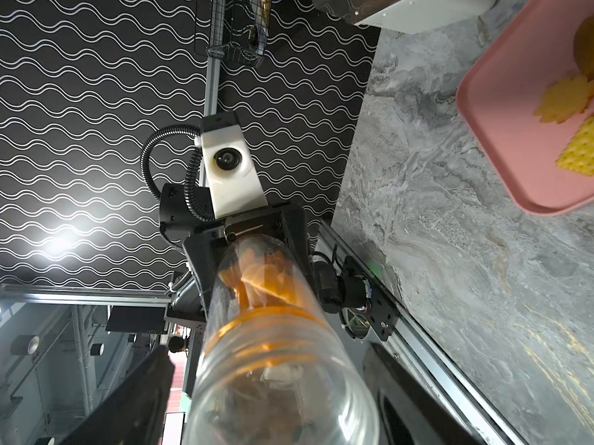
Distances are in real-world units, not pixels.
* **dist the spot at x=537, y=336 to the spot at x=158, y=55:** 79.2 centimeters
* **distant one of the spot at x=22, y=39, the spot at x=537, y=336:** the spot at x=22, y=39
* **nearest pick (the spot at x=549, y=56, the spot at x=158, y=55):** the spot at x=549, y=56
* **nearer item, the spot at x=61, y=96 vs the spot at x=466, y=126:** the spot at x=466, y=126
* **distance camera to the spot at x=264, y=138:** 69.8 centimeters
